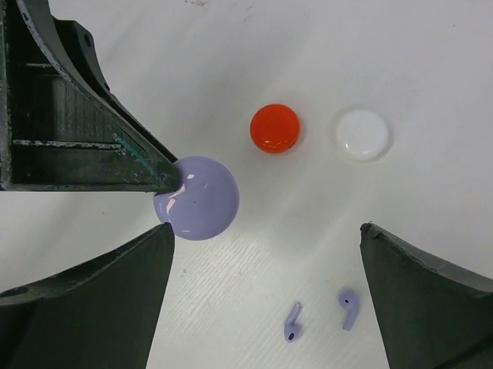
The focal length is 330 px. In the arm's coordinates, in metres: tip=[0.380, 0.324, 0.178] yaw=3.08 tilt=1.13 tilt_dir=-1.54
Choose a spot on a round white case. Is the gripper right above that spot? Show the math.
Round white case: pixel (363, 134)
Spot straight below the gripper: (303, 250)
Gap right in the picture ≈ 0.058 m
Gap up in the picture ≈ 0.100 m
Picture right, in the arm's axes = (cos(yaw), sin(yaw)) = (cos(3.08), sin(3.08)) = (-0.998, 0.062)
Picture up, in the arm's axes = (-sin(yaw), cos(yaw)) = (-0.062, -0.998)
Move = gap right × picture right + gap up × picture up = 0.058 × (-0.998, 0.062) + 0.100 × (-0.062, -0.998) = (-0.064, -0.096) m
New position = tip + move = (0.380, 0.324) + (-0.064, -0.096) = (0.316, 0.228) m
Distance to move = √((-0.064)² + (-0.096)²) = 0.115 m
Lined up (within 0.02 m)? 0.115 ≥ 0.02, so no
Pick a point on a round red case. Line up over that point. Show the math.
Round red case: pixel (275, 128)
Spot straight below the gripper: (303, 250)
Gap right in the picture ≈ -0.022 m
Gap up in the picture ≈ 0.114 m
Picture right, in the arm's axes = (cos(yaw), sin(yaw)) = (cos(3.08), sin(3.08)) = (-0.998, 0.062)
Picture up, in the arm's axes = (-sin(yaw), cos(yaw)) = (-0.062, -0.998)
Move = gap right × picture right + gap up × picture up = -0.022 × (-0.998, 0.062) + 0.114 × (-0.062, -0.998) = (0.015, -0.115) m
New position = tip + move = (0.380, 0.324) + (0.015, -0.115) = (0.395, 0.209) m
Distance to move = √(0.015² + (-0.115)²) = 0.116 m
Lined up to begin with (within 0.02 m)? 0.116 ≥ 0.02, so no
